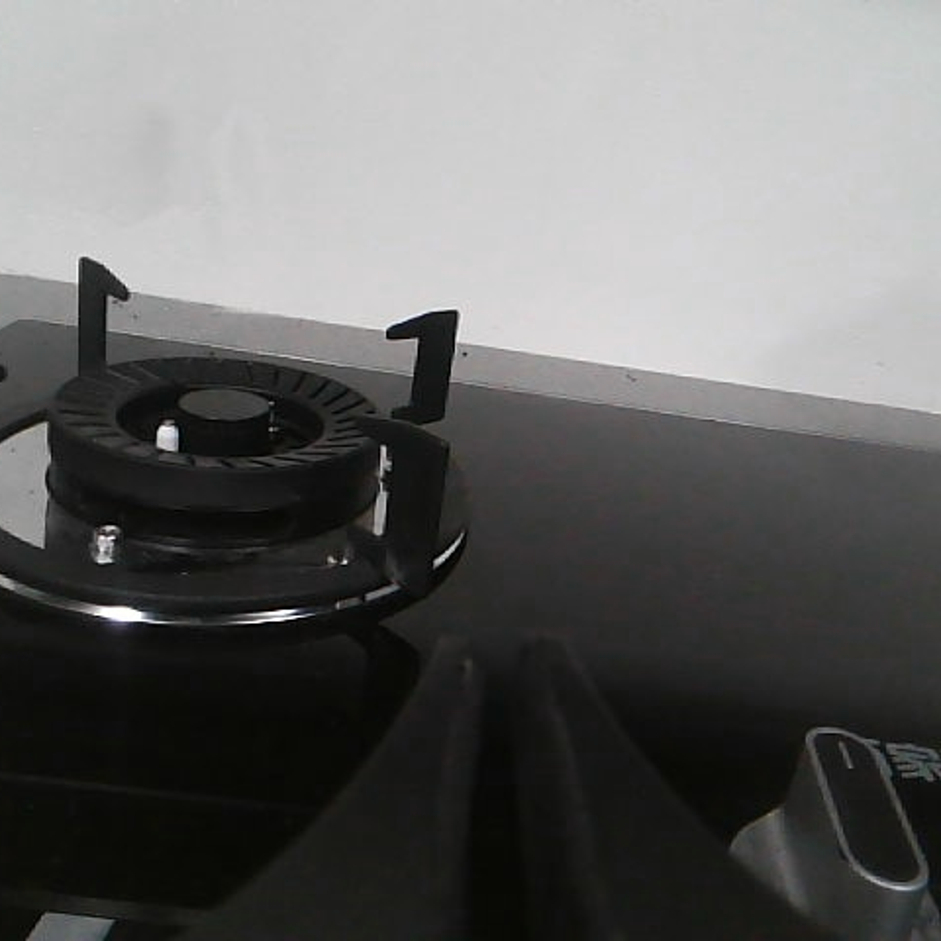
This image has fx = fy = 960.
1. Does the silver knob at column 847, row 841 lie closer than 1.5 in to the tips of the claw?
no
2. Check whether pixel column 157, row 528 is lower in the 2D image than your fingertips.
no
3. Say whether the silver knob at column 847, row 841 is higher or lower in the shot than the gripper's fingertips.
lower
